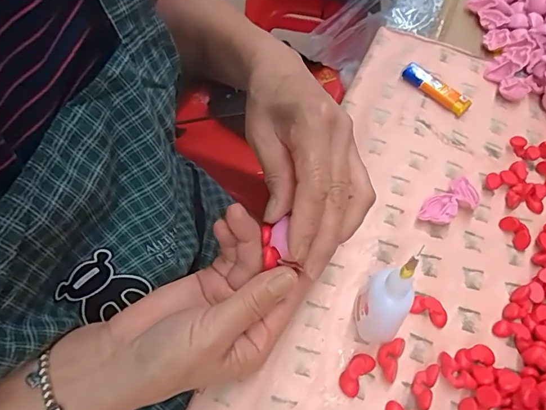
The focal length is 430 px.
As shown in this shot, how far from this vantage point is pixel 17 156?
8.48 inches

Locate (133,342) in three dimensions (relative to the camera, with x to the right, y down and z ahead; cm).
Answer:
(-7.8, 7.9, 25.4)

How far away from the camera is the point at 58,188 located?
23.6 centimetres

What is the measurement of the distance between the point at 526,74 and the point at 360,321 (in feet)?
1.205

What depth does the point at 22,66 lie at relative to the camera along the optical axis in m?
0.215

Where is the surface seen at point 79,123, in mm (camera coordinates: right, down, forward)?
(-104, -44, 246)

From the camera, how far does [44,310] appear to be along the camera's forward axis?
270 mm

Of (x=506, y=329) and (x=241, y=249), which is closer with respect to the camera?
(x=241, y=249)

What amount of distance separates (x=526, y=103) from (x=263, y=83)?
1.091 ft

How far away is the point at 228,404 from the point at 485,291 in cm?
21.9

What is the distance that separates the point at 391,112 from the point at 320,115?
0.686 ft

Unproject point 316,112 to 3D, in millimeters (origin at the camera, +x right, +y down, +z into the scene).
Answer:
(27, -55, 257)

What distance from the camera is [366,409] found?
0.954 ft

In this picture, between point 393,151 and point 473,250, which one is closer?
point 473,250

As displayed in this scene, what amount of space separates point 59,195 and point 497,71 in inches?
17.93

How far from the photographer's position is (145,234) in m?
0.302

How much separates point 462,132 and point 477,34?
0.575 feet

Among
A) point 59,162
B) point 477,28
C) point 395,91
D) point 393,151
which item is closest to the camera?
point 59,162

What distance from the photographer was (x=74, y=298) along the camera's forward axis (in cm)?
29.1

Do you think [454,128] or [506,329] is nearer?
[506,329]

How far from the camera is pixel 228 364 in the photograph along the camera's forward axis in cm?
26.5

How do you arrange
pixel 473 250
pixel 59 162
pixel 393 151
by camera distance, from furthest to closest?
1. pixel 393 151
2. pixel 473 250
3. pixel 59 162

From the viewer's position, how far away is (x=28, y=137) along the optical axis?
220 millimetres
